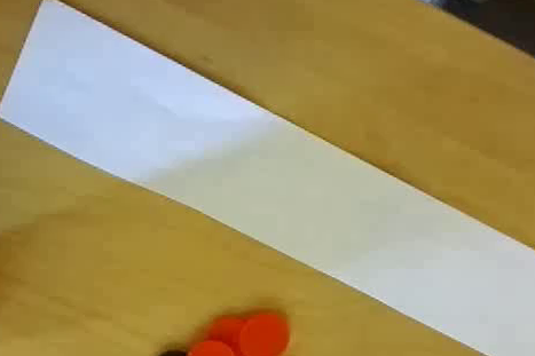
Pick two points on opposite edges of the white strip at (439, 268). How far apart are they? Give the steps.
Real size ≈ 7.2 cm
Opposite edges: (413, 318), (467, 216)
Size in pixels = √((467 - 413)² + (318 - 216)²) = 115 px
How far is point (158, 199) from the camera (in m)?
0.499
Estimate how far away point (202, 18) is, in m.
0.468
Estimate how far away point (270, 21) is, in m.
0.472
